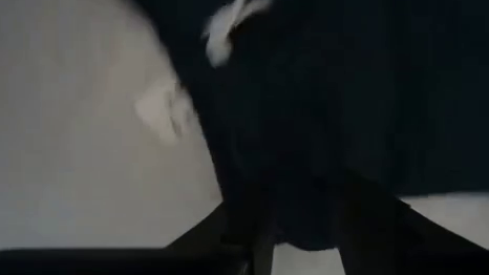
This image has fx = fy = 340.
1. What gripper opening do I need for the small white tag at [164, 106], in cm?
Roughly 4.0 centimetres.
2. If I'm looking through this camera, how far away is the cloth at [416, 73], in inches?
Estimated at 8.3 inches.
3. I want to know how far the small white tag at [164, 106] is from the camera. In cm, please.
Depth: 21.8 centimetres.
